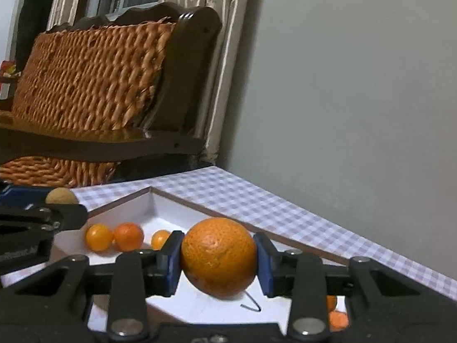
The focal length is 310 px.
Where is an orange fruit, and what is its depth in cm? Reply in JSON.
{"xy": [218, 251], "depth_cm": 11.7}
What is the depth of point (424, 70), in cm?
47.9
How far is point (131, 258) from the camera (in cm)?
9.2
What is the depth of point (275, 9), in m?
0.70
